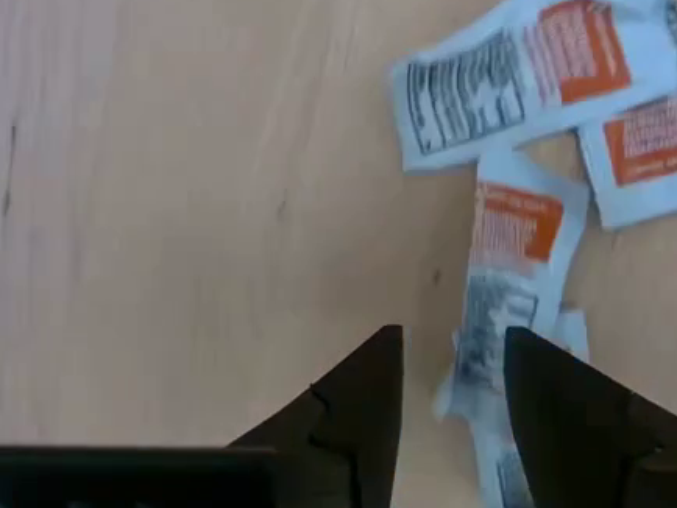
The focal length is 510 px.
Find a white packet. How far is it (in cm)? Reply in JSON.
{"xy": [565, 56], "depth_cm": 10.7}
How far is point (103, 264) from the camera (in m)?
0.116
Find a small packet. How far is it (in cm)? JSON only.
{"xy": [659, 165], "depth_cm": 11.0}
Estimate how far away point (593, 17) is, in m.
0.107
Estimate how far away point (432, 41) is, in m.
0.113
